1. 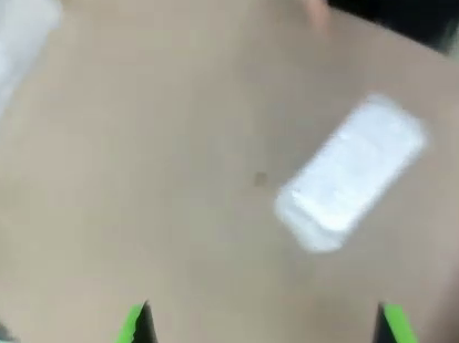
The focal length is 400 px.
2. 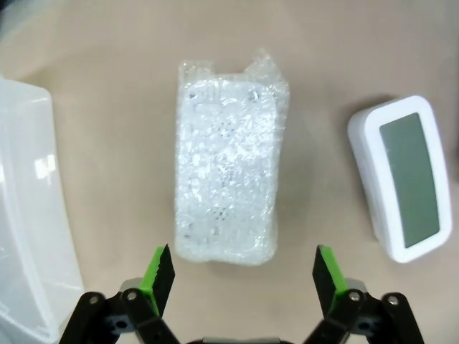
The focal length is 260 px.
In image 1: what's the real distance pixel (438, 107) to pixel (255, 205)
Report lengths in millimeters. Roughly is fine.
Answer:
Estimated: 245 mm.
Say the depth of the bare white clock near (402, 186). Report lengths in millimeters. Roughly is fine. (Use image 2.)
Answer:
It's about 175 mm away.
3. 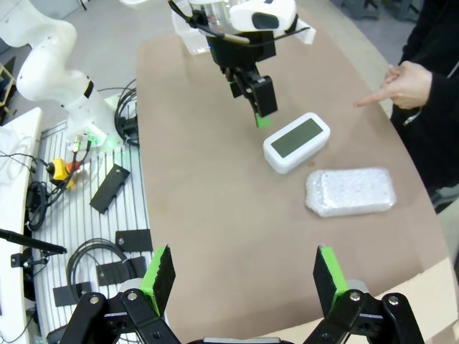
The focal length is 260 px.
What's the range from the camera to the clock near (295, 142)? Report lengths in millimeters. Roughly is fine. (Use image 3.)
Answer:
I'd say 497 mm.
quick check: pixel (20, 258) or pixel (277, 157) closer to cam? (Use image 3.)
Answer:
Pixel (277, 157) is closer.
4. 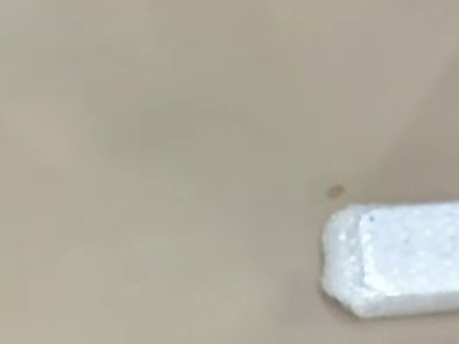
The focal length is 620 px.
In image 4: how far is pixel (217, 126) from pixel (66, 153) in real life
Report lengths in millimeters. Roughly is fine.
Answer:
142 mm
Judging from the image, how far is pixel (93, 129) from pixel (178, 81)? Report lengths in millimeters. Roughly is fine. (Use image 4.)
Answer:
Close to 94 mm.
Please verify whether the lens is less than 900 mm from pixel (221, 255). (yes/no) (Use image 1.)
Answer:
Yes
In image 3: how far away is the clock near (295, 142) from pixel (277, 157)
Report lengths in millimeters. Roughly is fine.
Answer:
About 50 mm.
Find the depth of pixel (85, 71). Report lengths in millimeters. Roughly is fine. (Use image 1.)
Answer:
Around 553 mm.
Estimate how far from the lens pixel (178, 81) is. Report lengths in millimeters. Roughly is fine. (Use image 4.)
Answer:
597 mm.
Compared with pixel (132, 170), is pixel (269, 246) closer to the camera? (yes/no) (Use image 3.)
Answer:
Yes
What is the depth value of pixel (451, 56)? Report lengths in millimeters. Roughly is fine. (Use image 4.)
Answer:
Depth: 615 mm.
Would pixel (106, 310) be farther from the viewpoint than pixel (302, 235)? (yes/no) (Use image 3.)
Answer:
No
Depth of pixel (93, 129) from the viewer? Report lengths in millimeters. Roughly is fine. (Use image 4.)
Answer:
Approximately 572 mm.
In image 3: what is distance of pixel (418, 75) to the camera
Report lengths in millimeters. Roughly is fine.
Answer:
It's 351 mm away.
